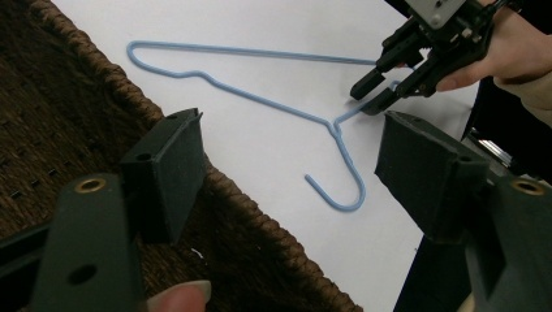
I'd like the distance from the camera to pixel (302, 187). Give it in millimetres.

262 millimetres

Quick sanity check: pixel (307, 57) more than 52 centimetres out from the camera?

no

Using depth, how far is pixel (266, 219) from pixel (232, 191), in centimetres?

1.6 centimetres

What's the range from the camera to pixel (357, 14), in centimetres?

45.9 centimetres

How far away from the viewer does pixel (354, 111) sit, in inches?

13.4 inches

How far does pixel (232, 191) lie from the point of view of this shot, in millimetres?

105 millimetres

